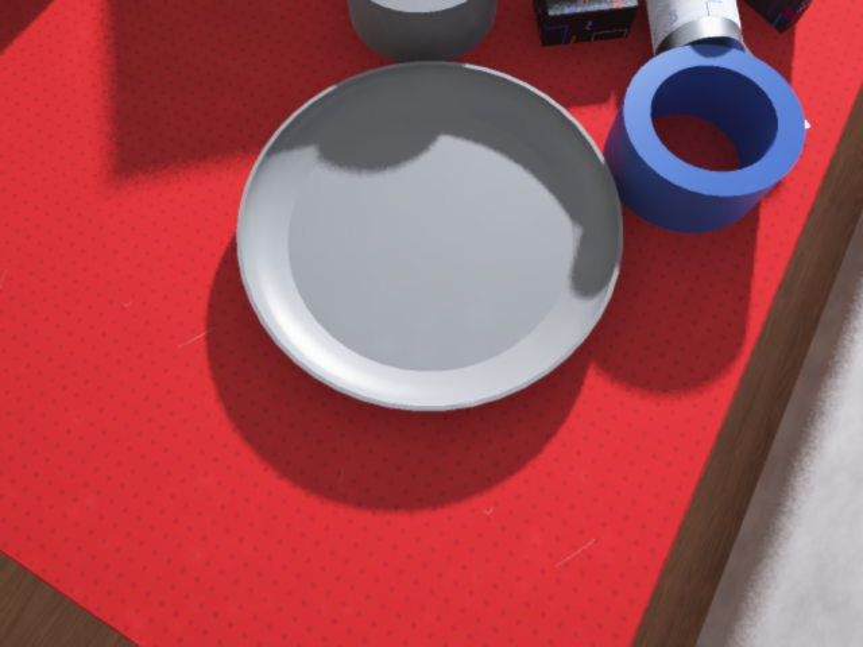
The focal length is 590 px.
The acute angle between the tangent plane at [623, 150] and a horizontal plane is 90 degrees.
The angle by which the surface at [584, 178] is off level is 31 degrees.
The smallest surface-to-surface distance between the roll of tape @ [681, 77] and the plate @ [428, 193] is 0.7 centimeters.
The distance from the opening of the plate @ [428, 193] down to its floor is 1.9 centimeters.
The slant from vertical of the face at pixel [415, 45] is 0 degrees.
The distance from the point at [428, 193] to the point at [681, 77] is 17.7 centimeters.
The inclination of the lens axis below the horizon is 72 degrees.
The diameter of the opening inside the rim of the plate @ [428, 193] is 23.4 centimeters.
